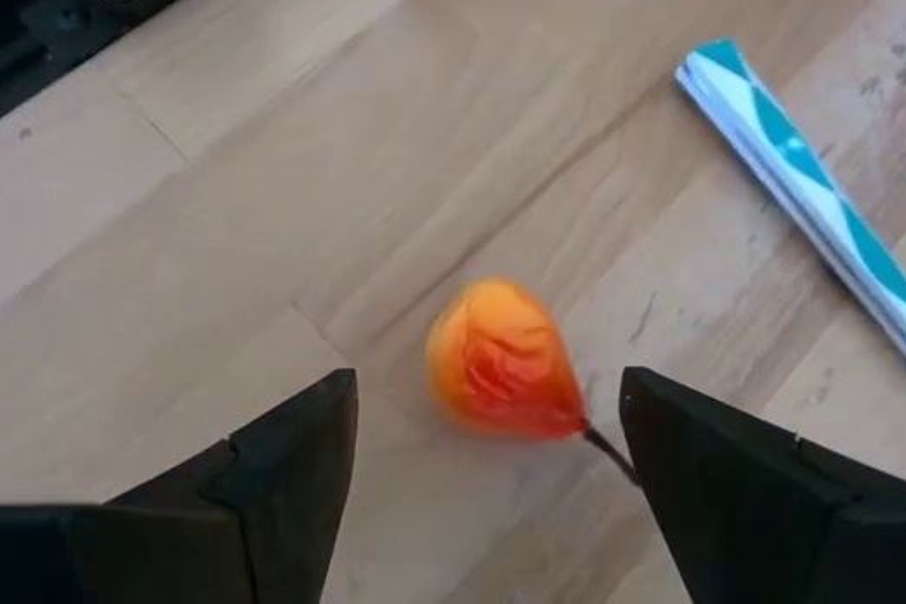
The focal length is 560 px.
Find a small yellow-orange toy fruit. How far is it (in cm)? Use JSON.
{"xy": [502, 356], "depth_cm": 10.4}
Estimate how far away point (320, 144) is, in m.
0.144
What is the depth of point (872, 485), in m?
0.061
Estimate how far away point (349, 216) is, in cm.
13.8
